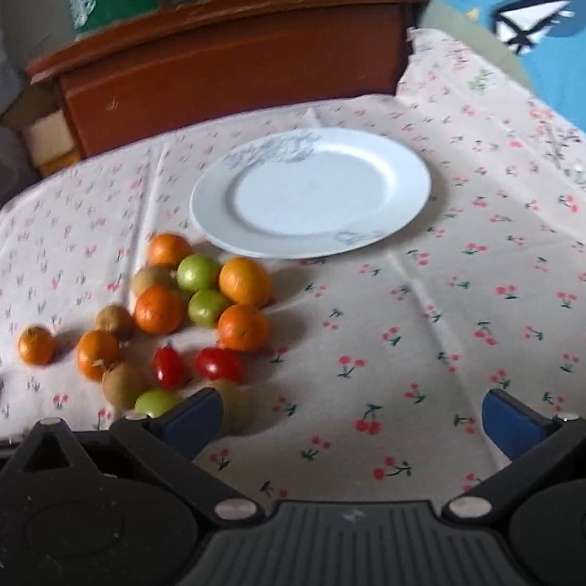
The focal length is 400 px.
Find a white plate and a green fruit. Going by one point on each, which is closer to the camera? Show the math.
White plate: pixel (302, 193), depth: about 32.9 cm
Green fruit: pixel (207, 304), depth: about 22.9 cm
Compare the depths: 22.9 < 32.9
Answer: green fruit
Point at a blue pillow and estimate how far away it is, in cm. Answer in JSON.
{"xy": [578, 20], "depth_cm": 19.6}
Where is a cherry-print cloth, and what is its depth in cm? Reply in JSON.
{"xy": [543, 275], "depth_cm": 25.6}
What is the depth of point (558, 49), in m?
0.225
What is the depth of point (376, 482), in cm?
17.1
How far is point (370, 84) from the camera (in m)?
0.462
